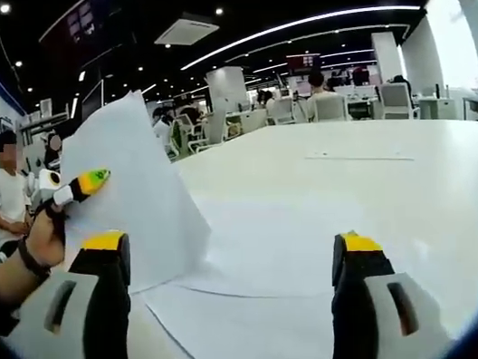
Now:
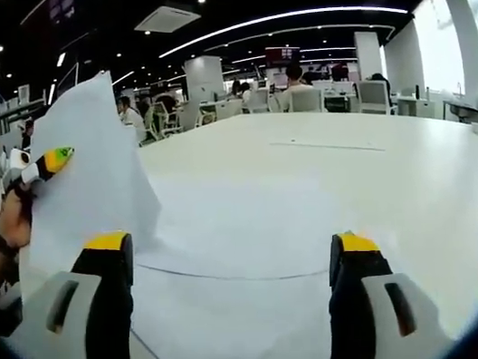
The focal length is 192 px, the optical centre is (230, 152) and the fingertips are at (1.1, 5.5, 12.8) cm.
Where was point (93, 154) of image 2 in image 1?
[131, 176]
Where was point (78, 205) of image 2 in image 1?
[117, 228]
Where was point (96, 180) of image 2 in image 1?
[137, 204]
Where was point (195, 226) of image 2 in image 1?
[241, 247]
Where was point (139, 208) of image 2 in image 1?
[187, 231]
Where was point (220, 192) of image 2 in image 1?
[261, 212]
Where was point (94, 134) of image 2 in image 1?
[131, 156]
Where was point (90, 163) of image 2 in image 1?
[129, 185]
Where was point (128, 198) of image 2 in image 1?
[173, 221]
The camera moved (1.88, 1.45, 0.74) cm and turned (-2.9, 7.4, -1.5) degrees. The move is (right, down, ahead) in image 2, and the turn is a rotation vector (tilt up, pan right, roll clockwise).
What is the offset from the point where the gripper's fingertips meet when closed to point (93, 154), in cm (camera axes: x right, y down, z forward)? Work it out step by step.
Match in image 1: (131, 176)
Lens distortion: too large to triangulate
Depth by eye ≈ 19.8 cm
Right of the camera ≈ -17.3 cm
Down from the camera ≈ 0.3 cm
Offset = (right, down, depth) − fingertips = (-17.3, 0.3, 19.8) − (1.1, 5.5, 12.8) = (-18.4, -5.2, 7.0) cm
Would the fingertips close on that exact spot? no
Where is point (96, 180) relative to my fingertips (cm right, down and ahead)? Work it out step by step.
Match in image 1: (137, 204)
Lens distortion: significant, but it mostly cancels in the depth
With the camera's turn undone = (137, 204) rotated by (2.9, -7.4, 1.5) degrees = (104, 194)
Disparity in y = 194 − 180 = 14 px
Pixels from centre = 194 − 152 = 42 px
Depth = (focal length × move down − pixels from centre × move ahead) / disparity = (192 × 1.45 − 42 × 0.74) / 14 = (278.4 − 31.08) / 14 = 247.32 / 14 = 17.7 cm
Right of the camera ≈ -15.2 cm
Down from the camera ≈ 3.2 cm
Offset = (right, down, depth) − fingertips = (-15.2, 3.2, 17.7) − (1.1, 5.5, 12.8) = (-16.3, -2.3, 4.9) cm
Would the fingertips close on that exact spot? no
